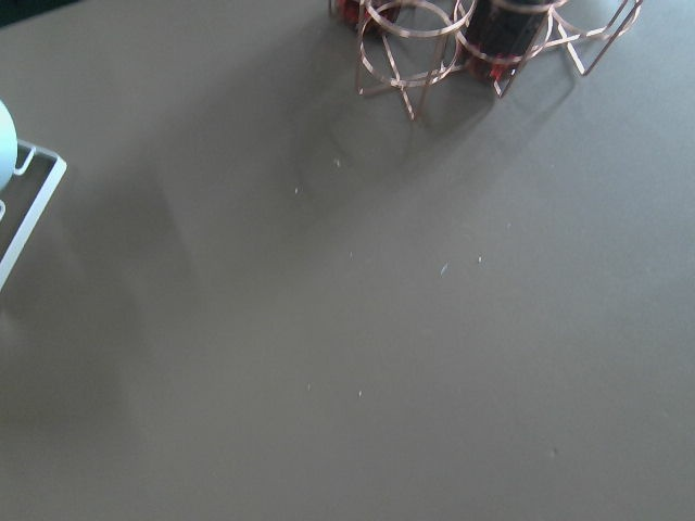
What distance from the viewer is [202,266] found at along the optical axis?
1.413 feet

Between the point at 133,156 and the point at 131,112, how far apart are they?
0.046 metres

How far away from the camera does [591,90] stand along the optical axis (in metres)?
0.493

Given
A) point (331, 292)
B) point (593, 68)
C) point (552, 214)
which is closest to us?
point (331, 292)

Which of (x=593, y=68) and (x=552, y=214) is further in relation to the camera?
(x=593, y=68)

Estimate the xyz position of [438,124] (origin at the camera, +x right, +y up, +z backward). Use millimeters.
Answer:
(85, 131, -476)

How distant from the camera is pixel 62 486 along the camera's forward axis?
0.379 metres

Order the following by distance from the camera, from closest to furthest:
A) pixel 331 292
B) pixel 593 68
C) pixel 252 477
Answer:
pixel 252 477 < pixel 331 292 < pixel 593 68

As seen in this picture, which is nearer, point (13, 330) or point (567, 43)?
point (13, 330)

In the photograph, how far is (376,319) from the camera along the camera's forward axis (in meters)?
0.423

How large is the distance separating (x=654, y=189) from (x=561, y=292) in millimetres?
139

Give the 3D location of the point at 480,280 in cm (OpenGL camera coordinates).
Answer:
(11.4, -1.5, -43.6)

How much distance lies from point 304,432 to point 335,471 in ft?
0.122

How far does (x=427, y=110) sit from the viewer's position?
48.0 centimetres

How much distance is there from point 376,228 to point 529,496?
247mm

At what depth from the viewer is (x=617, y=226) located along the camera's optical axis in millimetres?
455

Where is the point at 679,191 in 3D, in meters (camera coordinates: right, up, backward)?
(0.307, 0.067, -0.466)

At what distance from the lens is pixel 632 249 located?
1.474ft

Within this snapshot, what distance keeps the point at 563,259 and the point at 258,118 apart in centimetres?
30.3

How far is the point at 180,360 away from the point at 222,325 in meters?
0.043

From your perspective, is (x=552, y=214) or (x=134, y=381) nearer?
(x=134, y=381)

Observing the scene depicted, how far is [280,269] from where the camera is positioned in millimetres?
432

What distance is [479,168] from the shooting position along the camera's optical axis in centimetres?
46.6
